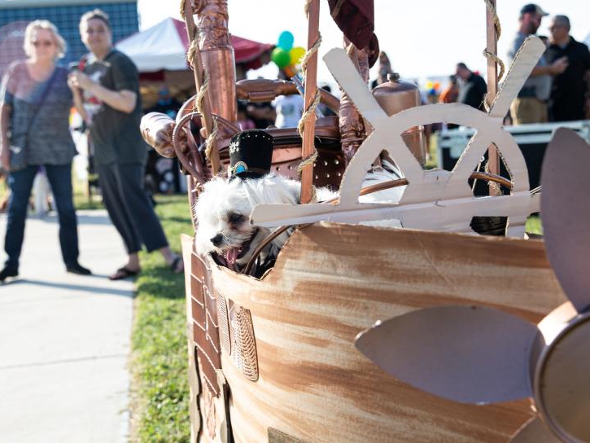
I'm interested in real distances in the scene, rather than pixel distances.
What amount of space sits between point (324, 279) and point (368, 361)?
0.16 meters

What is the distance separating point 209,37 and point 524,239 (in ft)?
4.11

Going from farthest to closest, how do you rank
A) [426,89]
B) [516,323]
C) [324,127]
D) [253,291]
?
[426,89]
[324,127]
[253,291]
[516,323]

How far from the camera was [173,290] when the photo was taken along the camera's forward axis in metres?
5.34

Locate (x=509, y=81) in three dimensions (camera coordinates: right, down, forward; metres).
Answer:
(0.39, -0.26, 1.32)

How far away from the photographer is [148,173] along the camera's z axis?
13458 millimetres

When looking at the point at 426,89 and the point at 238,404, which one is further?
the point at 426,89

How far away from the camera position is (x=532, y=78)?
744cm

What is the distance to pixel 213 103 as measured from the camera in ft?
6.70

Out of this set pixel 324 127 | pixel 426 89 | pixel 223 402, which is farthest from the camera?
pixel 426 89

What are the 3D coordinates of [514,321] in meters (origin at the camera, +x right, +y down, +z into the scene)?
(0.32, 0.15, 1.04)

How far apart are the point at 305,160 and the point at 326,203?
0.59 ft

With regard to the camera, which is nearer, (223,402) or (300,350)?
(300,350)

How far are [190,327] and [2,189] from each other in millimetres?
17839

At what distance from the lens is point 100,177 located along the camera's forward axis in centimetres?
563

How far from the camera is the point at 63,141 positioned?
19.4 feet

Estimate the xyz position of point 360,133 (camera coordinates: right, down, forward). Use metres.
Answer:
(0.20, -0.27, 2.18)

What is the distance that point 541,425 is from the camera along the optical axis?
3.47 ft

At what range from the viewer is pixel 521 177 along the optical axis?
147cm

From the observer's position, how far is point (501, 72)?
1758 mm

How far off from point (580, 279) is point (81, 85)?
15.5 ft

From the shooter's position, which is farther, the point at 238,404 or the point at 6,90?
the point at 6,90

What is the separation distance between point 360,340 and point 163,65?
11.7 metres
